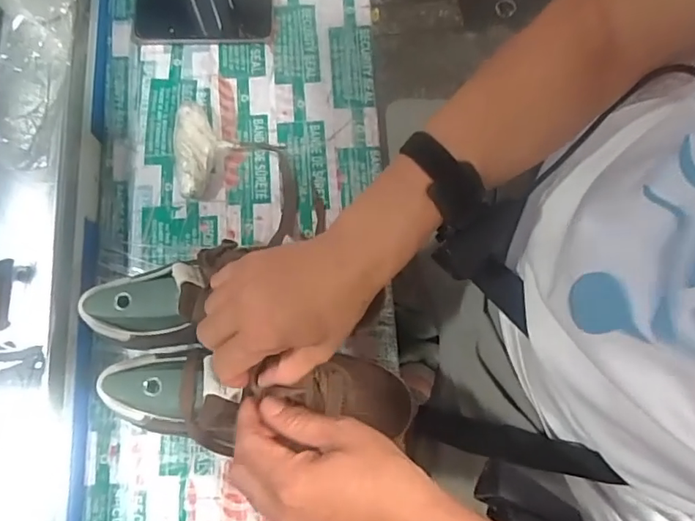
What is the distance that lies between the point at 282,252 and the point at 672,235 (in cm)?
24.5

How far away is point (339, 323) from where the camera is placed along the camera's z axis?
0.381m

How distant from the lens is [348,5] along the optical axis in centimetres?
64.9

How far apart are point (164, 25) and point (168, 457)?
632mm

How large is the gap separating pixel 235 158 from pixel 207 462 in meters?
0.325

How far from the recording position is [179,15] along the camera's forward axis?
2.598 feet

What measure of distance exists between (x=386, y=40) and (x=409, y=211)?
118.3 cm

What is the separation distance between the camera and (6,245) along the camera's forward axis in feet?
1.555

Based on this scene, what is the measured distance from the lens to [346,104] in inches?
24.37

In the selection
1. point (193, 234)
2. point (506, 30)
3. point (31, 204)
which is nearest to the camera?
point (31, 204)

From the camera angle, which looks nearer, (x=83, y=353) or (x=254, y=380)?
(x=254, y=380)

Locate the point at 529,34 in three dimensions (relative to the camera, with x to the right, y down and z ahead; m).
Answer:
(0.123, -0.153, 0.366)

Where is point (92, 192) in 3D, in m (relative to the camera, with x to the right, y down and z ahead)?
(-0.279, -0.074, 0.560)

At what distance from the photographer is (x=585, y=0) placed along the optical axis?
0.349m

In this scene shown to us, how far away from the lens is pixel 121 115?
60.2 centimetres

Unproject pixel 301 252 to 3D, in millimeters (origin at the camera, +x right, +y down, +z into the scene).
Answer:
(-34, -6, 381)

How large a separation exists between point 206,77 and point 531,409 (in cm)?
50.4

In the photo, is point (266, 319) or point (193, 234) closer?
point (266, 319)

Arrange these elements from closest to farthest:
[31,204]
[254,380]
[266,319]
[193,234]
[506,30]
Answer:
[266,319]
[254,380]
[31,204]
[193,234]
[506,30]

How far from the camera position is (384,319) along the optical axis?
0.556 m

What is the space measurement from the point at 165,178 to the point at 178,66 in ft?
0.470

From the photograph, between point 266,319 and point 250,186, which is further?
point 250,186

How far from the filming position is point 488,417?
0.521m
